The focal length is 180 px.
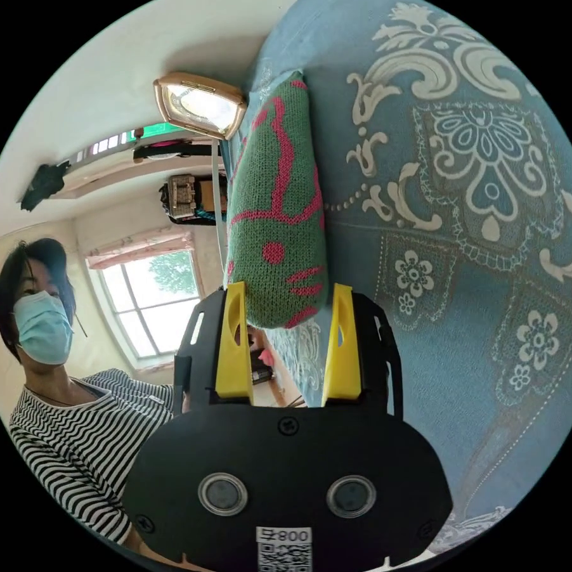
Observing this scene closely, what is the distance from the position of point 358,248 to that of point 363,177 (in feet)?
0.22

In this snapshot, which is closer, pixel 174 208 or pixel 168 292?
pixel 174 208

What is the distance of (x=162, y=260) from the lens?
9.549 feet

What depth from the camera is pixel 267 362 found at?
11.840ft

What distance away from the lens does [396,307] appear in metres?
0.13

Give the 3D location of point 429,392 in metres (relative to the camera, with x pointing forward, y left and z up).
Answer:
(0.114, -0.133, -0.099)

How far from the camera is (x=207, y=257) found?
3.13 metres

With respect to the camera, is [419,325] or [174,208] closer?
[419,325]

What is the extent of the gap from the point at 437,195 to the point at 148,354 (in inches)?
208.01

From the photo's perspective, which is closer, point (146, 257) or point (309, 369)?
point (309, 369)

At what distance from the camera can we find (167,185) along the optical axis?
5.953ft

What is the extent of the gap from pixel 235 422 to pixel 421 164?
16.7 centimetres

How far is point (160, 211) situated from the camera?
2.45 meters

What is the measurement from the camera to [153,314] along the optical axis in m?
3.29

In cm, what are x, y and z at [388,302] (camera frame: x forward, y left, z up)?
(13.8, -8.9, -1.4)

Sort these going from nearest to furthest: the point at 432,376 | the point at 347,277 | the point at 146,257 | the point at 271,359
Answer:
the point at 432,376 → the point at 347,277 → the point at 146,257 → the point at 271,359

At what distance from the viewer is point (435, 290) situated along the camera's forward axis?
0.318 ft

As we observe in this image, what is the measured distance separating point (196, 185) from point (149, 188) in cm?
92.8

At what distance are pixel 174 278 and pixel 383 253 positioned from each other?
3845mm

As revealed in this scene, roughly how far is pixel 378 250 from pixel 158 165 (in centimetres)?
228.1

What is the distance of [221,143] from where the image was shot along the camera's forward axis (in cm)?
78.4

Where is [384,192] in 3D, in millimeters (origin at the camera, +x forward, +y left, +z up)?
(116, -78, 74)

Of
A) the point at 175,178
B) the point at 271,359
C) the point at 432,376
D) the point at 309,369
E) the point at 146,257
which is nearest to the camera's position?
the point at 432,376
